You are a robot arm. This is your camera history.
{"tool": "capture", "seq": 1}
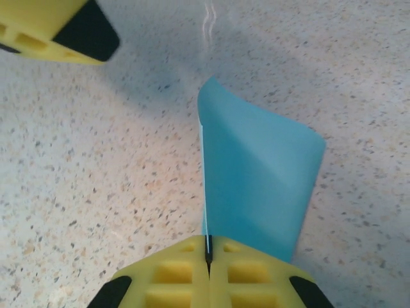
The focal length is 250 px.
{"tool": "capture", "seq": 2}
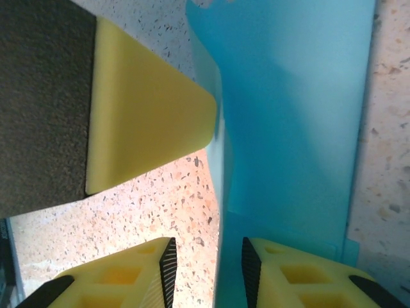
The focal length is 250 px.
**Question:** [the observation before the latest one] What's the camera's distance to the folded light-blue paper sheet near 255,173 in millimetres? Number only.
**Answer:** 157

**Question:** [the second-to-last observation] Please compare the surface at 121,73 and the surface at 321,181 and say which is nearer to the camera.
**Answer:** surface at 321,181

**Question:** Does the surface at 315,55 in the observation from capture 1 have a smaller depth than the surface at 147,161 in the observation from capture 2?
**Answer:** no

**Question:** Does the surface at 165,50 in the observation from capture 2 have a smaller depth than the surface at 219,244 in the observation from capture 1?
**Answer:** no

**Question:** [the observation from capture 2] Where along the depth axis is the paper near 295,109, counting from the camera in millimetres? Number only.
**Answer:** 95

